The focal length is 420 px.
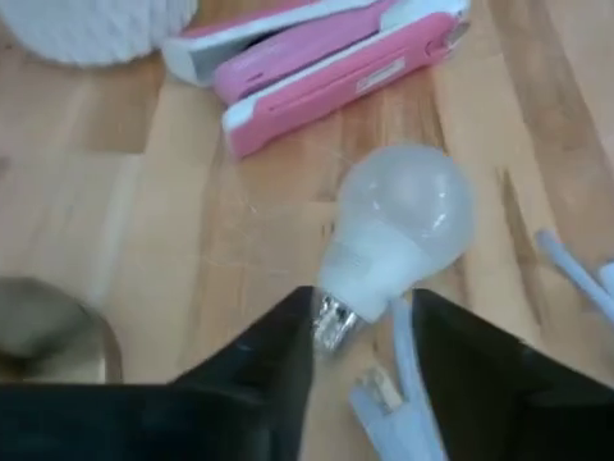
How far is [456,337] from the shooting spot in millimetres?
76

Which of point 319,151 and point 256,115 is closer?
point 256,115

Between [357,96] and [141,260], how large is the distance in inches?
5.80

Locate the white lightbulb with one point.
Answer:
[403,229]

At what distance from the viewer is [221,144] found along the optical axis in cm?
23.0

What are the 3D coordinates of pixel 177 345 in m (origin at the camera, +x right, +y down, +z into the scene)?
(-0.056, 0.049, 0.178)

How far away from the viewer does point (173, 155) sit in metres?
0.23

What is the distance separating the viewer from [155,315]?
0.18 metres

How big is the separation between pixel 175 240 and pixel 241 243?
0.104 ft

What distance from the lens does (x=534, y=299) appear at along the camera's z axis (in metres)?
0.19

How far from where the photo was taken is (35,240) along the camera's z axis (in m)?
0.20

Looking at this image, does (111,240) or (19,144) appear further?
(19,144)

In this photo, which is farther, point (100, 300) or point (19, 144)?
point (19, 144)

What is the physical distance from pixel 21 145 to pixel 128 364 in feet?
0.46

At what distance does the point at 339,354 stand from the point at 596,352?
0.12 m

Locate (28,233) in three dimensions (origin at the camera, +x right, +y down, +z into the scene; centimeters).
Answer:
(-13.5, 0.2, 20.1)

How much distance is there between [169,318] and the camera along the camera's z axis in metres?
0.18

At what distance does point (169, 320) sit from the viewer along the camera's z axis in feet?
0.60
